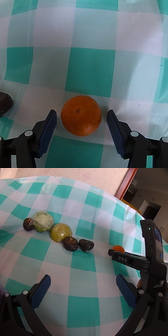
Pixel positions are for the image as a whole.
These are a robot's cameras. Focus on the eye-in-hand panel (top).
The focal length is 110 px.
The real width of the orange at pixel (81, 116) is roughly 3.9 cm.
